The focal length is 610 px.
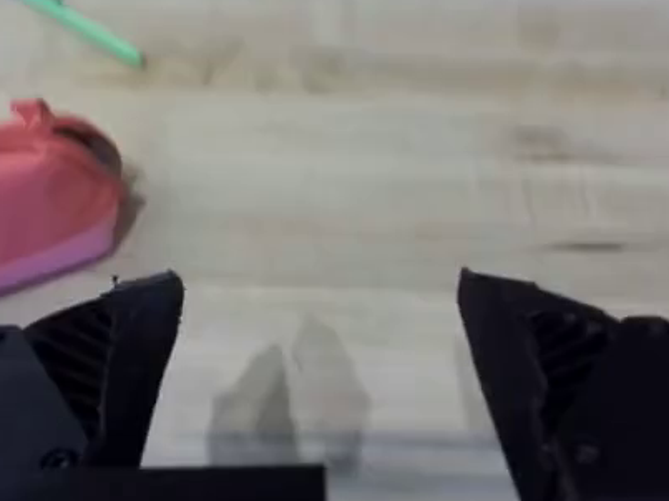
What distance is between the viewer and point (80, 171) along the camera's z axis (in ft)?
1.025

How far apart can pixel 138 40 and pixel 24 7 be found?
90 mm

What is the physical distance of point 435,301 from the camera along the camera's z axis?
1.176 feet

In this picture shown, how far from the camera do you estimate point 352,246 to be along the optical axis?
0.368 meters

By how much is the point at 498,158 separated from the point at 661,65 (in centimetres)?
14.2

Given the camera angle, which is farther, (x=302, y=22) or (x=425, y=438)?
(x=302, y=22)

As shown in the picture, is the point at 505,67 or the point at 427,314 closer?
the point at 427,314

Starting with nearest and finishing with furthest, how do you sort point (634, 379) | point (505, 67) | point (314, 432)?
1. point (634, 379)
2. point (314, 432)
3. point (505, 67)

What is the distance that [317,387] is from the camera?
0.339 metres

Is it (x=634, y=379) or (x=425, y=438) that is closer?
(x=634, y=379)

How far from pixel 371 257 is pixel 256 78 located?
14.8cm

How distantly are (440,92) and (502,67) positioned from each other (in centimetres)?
4.9

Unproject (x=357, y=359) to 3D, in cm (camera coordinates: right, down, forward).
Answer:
(1.3, 6.2, 34.5)

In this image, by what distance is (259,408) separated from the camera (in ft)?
1.095

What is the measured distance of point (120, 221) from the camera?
36.7cm

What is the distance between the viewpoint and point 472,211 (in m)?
0.379

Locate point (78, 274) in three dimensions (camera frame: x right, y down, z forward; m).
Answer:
(-0.151, 0.014, 0.355)

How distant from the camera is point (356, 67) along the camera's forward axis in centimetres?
41.5

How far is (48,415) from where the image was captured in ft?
0.381

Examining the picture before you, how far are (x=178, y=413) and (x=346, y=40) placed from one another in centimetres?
27.0

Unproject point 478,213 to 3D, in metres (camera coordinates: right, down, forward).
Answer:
(0.089, -0.023, 0.379)

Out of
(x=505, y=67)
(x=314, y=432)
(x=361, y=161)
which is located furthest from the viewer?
(x=505, y=67)

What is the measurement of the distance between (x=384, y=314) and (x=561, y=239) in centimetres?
12.0
